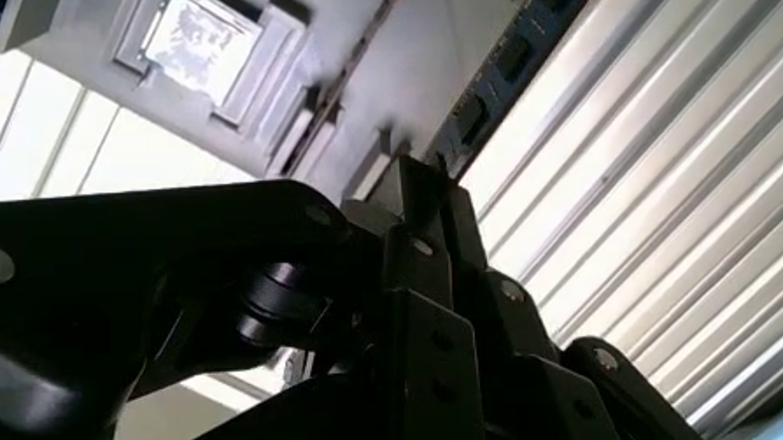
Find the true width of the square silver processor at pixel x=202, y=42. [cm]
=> 3.7 cm.
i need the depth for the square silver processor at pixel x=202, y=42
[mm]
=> 266 mm.
